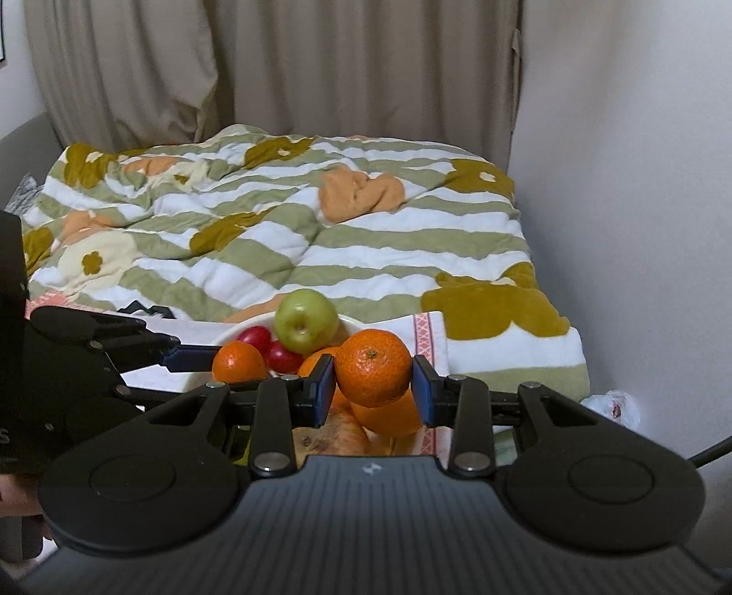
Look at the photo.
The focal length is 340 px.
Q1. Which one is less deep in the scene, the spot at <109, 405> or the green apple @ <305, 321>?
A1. spot at <109, 405>

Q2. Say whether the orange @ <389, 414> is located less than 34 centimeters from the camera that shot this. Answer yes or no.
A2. Yes.

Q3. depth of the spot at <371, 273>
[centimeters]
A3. 63.9

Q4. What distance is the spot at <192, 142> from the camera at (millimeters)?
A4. 1217

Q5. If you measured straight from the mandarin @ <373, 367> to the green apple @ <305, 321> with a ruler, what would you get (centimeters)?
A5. 14.6

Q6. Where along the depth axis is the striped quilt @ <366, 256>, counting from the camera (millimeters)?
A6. 709

